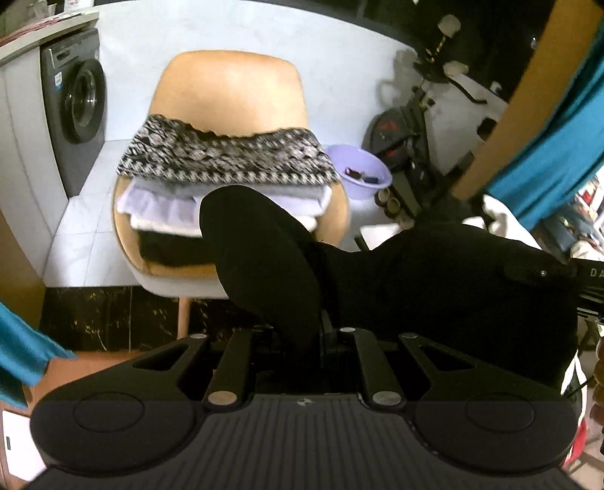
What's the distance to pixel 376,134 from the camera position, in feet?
6.3
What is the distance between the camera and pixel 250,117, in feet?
2.3
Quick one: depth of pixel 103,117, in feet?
4.2
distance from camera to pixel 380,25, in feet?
4.5
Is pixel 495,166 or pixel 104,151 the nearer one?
pixel 495,166
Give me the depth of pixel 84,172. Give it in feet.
3.7
